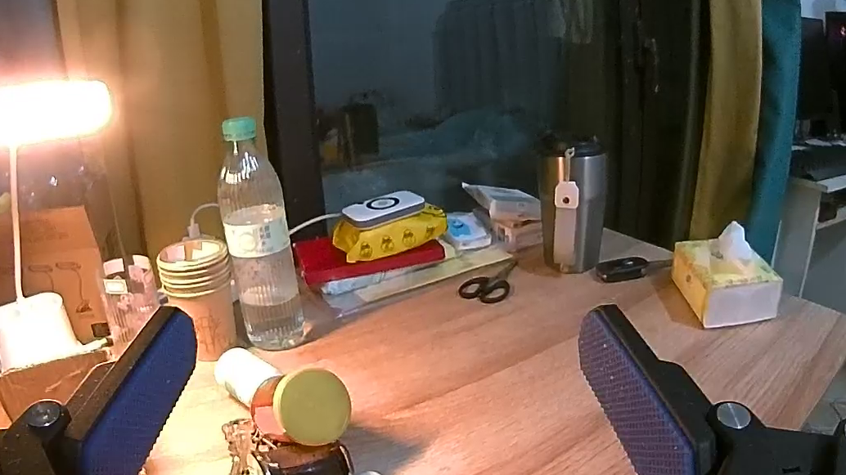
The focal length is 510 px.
Prompt: If this photo were flipped top-to-bottom, which side of the lamp located at (x=1, y=116) would the yellow lid located at (x=310, y=404) be on: left or right?
Response: right

Prompt: With columns numbered from the right edge, is the column shift that would bring the lamp located at (x=1, y=116) to the centre positive or negative?
Response: negative

Prompt: If a second camera were placed far out along the first camera's view direction, facing back at it, which object would it see as more distant, the lamp located at (x=1, y=116) or the white bottle located at (x=251, y=197)?
Response: the lamp

